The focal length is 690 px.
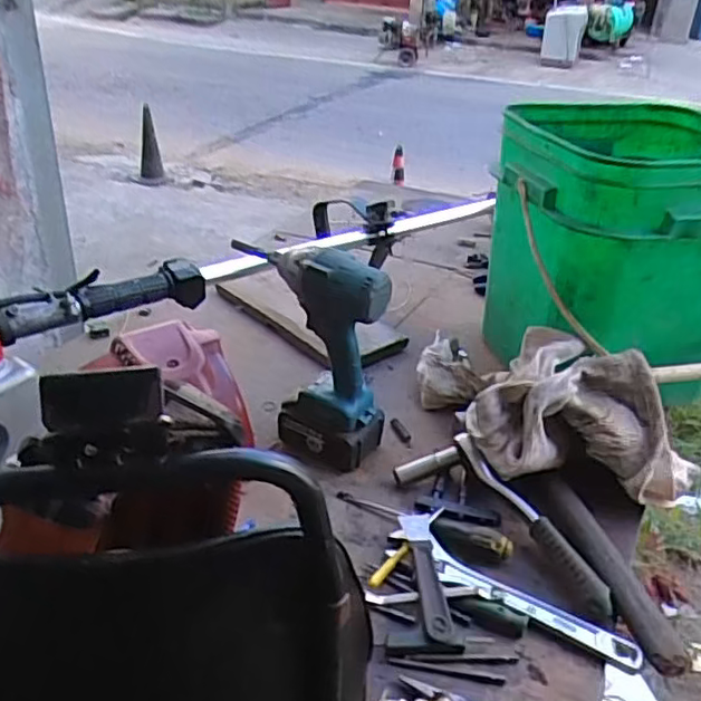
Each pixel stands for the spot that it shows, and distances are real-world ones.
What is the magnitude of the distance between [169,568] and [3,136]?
4.107ft

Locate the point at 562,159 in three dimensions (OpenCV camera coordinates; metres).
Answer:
(0.241, -0.218, 0.790)

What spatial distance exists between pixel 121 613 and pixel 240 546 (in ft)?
0.23

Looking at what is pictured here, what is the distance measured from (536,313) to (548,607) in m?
0.38

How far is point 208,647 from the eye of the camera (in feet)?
1.21

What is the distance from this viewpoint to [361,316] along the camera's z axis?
2.318 ft

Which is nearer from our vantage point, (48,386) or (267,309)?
(48,386)

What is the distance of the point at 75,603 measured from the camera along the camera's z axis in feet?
1.10

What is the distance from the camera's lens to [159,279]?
920 millimetres

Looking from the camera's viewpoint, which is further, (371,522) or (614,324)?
(614,324)

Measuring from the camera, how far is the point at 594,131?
3.298 ft

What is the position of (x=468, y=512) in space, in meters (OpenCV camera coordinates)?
(0.126, 0.174, 0.743)

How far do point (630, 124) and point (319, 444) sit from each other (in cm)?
64.8

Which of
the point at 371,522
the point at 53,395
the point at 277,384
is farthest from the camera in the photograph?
the point at 277,384

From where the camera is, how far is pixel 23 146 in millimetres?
1371

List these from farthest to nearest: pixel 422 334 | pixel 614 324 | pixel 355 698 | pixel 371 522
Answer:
pixel 422 334, pixel 614 324, pixel 371 522, pixel 355 698

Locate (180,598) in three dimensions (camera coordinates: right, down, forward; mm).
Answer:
(-85, 124, 346)

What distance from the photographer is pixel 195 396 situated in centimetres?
31.9

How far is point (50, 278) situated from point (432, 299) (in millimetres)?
849

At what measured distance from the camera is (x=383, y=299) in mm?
688

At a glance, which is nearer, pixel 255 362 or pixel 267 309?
pixel 255 362

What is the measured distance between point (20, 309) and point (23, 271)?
67.9cm

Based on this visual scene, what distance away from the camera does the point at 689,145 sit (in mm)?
981
